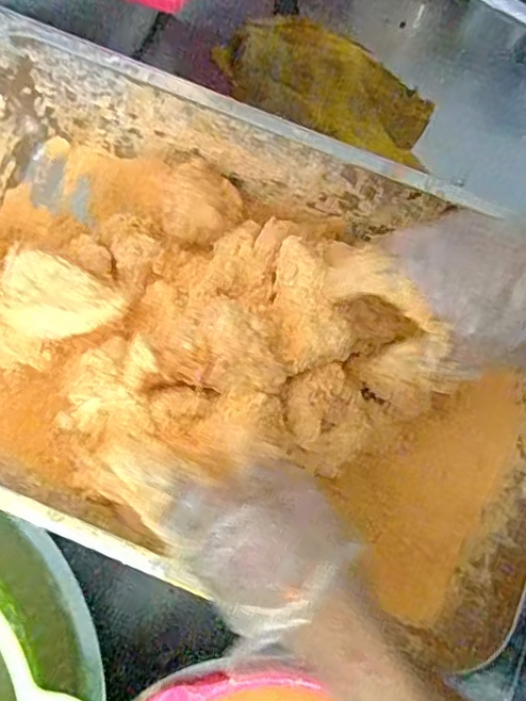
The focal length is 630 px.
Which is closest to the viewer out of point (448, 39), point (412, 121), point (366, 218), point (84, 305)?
point (84, 305)

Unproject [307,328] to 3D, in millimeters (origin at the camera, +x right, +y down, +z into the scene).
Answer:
(31, -16, 472)

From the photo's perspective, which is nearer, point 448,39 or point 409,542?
point 409,542

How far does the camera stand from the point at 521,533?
0.46 meters

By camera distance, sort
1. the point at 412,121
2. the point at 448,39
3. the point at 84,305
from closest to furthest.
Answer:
the point at 84,305 < the point at 412,121 < the point at 448,39

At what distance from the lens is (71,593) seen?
1.386 feet

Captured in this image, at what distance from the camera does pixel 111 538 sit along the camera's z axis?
1.349 feet

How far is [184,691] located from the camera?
0.42m

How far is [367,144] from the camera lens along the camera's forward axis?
0.60 metres

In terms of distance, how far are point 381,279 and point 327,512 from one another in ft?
0.50

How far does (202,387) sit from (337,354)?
103 mm

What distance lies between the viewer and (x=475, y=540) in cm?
50.7

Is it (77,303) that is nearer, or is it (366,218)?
(77,303)

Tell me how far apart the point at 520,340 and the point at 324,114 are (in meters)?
0.32

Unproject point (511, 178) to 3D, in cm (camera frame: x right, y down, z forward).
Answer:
(31.2, -21.9, 82.6)

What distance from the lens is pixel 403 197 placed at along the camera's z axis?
47.9 centimetres

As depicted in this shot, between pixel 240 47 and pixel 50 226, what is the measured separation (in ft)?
0.80

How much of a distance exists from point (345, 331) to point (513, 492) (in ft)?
0.57

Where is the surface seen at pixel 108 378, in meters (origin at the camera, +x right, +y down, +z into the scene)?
(-0.116, 0.021, 0.459)

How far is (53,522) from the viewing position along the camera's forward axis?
41.0cm

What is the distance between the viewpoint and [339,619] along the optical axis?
0.33 m

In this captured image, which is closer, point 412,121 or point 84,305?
point 84,305

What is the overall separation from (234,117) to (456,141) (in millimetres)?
443
